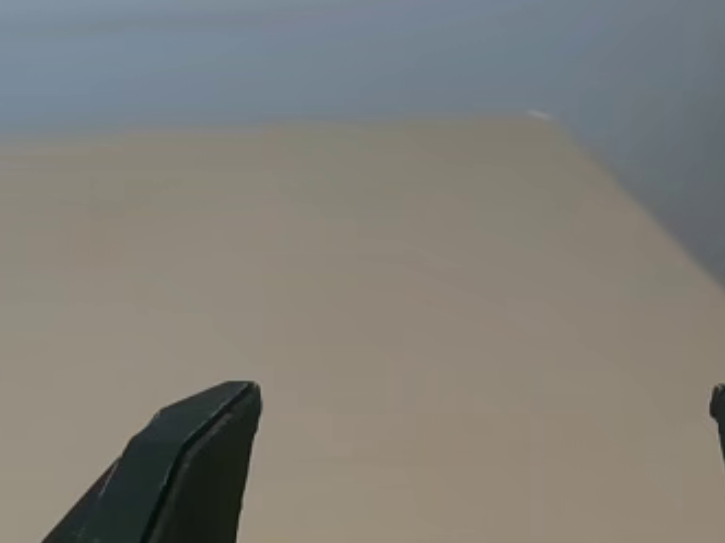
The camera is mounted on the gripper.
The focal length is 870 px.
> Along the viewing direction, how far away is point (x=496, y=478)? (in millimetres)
437 millimetres
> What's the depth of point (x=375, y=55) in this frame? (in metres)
1.319 metres
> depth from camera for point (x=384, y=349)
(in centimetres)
55.0 centimetres
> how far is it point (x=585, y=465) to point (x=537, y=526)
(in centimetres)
5.6 centimetres
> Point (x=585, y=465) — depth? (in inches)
17.5 inches
